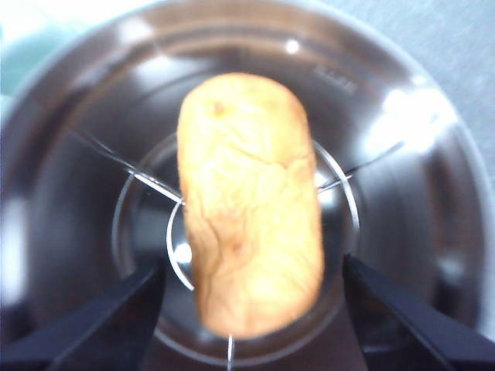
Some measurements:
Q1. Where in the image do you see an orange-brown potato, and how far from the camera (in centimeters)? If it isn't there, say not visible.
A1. (249, 204), 10.7 cm

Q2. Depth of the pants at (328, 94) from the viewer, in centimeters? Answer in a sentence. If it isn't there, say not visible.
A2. not visible

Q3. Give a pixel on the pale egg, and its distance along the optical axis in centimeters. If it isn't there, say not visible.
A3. not visible

